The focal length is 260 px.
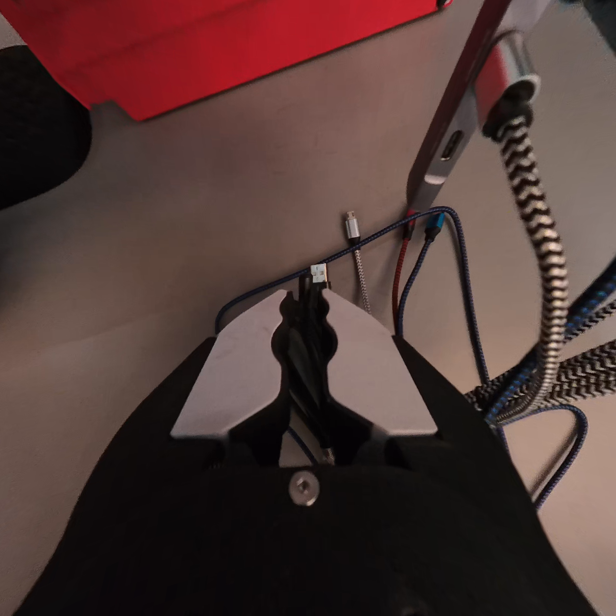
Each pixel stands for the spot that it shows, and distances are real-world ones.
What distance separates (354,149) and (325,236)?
0.07m

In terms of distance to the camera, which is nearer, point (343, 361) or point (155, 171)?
point (343, 361)

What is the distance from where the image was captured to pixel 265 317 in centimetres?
10.5

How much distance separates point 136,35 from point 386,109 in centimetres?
16.9

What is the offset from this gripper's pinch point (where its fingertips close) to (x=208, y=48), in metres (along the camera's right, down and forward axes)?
(-0.066, -0.168, 0.030)

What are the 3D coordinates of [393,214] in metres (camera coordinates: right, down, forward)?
(0.062, -0.068, 0.188)

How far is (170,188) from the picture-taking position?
0.679ft

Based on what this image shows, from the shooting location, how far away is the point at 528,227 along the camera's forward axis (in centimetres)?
4.8

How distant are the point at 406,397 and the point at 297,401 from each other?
11.2 cm

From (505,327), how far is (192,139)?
0.898 ft

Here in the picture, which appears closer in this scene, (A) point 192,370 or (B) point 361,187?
(A) point 192,370

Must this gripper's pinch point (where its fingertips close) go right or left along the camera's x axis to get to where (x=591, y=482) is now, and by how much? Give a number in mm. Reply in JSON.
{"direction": "right", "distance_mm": 174}

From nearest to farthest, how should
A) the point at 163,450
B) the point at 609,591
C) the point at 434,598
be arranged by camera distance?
the point at 434,598 → the point at 163,450 → the point at 609,591

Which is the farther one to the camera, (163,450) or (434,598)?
(163,450)

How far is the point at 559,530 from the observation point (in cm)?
15.6

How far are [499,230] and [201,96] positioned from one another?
249 mm

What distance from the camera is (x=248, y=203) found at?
7.86 inches

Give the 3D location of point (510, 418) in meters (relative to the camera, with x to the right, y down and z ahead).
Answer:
(0.076, 0.042, 0.097)

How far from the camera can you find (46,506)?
18.6 centimetres

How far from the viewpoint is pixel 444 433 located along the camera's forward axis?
0.209 feet

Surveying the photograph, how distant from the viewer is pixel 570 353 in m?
0.17

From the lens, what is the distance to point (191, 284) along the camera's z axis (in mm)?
197

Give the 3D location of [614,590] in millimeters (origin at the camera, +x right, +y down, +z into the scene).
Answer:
(178, 164, 150)

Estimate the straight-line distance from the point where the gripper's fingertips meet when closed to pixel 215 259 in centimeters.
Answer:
9.2

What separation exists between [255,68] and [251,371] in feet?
0.77

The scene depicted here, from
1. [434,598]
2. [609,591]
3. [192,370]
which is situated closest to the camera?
[434,598]

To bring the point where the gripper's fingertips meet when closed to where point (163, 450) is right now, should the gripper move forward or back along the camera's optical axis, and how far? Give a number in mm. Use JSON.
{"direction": "back", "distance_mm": 85}
